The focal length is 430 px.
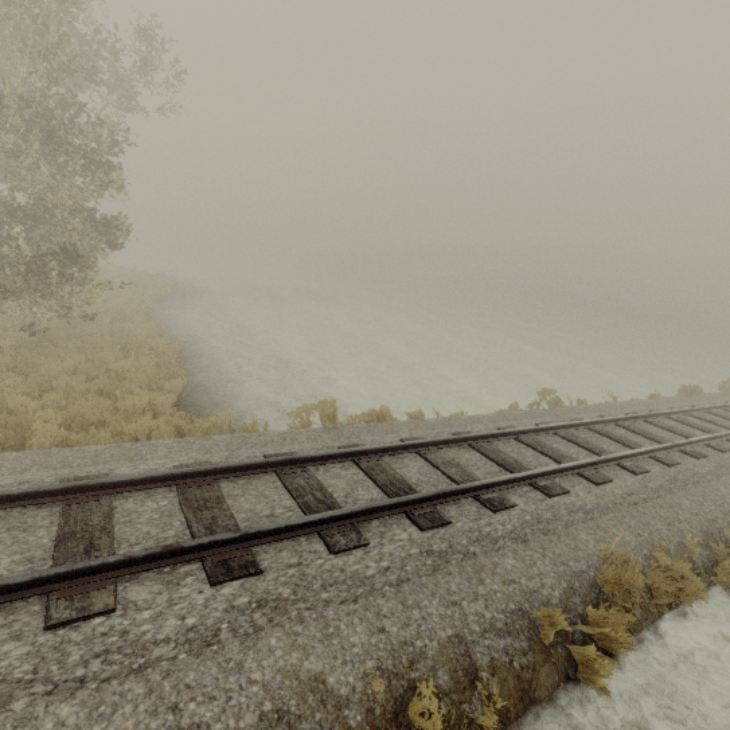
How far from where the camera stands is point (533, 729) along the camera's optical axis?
13.8 feet

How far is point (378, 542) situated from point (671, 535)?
5.21 meters

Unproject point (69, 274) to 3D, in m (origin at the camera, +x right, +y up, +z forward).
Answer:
(-7.81, 2.35, 11.37)

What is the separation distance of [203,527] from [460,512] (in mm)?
3660

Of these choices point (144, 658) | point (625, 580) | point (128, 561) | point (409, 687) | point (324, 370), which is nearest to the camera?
point (144, 658)

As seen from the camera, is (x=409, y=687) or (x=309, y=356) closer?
(x=409, y=687)

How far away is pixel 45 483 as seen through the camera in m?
5.48

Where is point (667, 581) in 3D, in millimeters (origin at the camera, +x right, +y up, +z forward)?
(4282, -3075, 5998)

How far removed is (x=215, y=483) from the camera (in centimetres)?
600

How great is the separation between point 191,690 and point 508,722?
311 cm

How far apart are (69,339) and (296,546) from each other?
38.9 feet

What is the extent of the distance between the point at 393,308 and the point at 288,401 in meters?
24.7

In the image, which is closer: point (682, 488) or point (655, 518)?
point (655, 518)

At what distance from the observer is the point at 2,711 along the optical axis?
3.03 meters

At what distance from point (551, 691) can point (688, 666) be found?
8.07 ft

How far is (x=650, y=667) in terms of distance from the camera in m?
5.36

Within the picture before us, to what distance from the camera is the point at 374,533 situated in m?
5.60

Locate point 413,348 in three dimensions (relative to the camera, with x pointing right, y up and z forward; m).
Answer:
(2.51, 0.79, 22.56)

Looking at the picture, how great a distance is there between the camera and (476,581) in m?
5.23

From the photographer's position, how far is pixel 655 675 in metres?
5.25

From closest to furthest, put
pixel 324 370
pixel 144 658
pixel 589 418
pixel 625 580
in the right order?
pixel 144 658
pixel 625 580
pixel 589 418
pixel 324 370

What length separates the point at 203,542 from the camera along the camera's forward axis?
4591 millimetres

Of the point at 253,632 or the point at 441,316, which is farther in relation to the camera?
the point at 441,316
